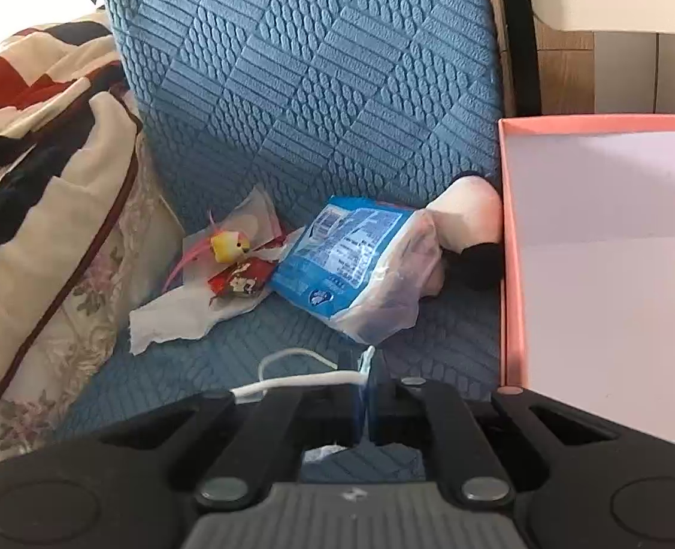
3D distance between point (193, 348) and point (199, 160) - 197 mm
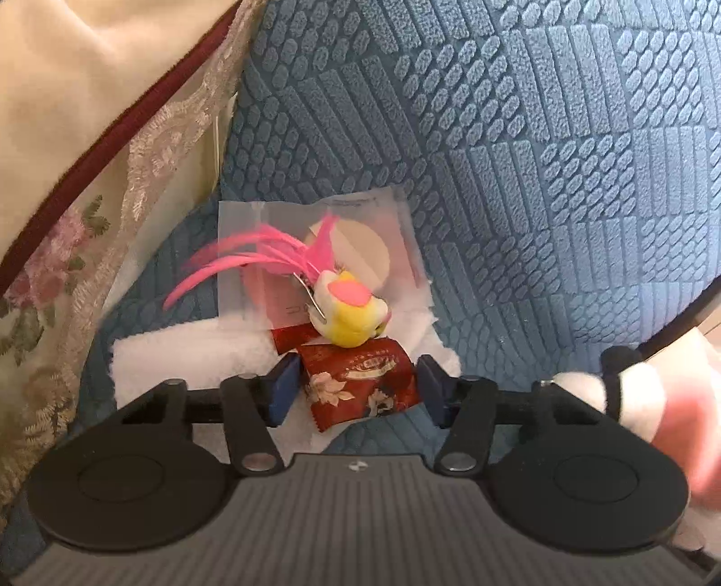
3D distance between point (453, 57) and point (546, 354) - 222 mm
